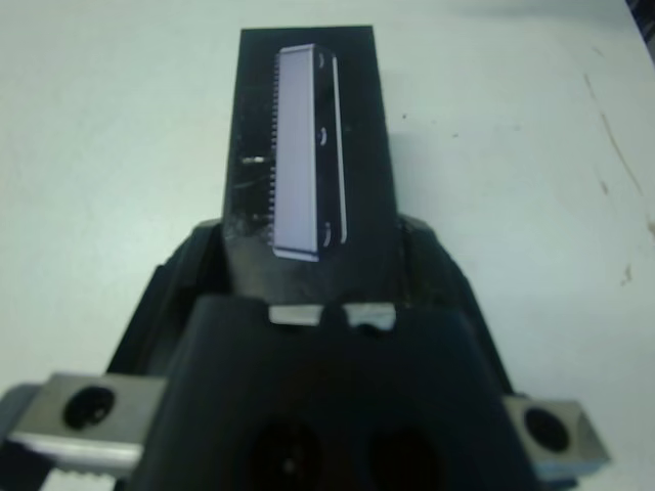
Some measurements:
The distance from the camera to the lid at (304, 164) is 3.9 inches.
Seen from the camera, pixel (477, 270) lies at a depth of 6.2 inches.
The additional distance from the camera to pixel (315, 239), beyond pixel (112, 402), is 1.7 inches.
